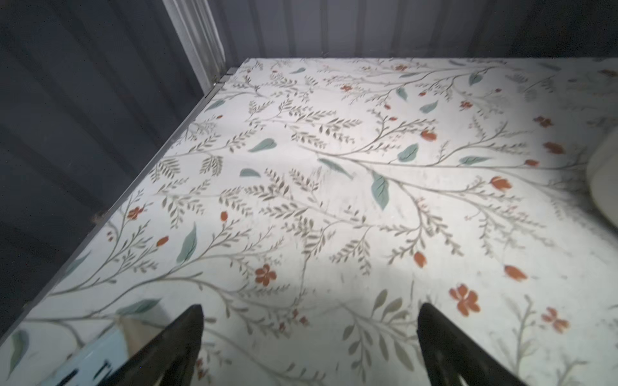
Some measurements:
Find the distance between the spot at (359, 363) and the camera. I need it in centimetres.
Close to 11.9 centimetres.
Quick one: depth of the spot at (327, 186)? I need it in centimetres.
Somewhere near 19.5 centimetres.
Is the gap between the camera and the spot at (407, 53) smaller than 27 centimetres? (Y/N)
N
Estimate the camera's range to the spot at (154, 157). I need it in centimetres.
About 31.6 centimetres from the camera.
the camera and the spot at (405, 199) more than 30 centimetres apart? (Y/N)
N
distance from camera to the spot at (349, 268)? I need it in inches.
It's about 5.9 inches away.
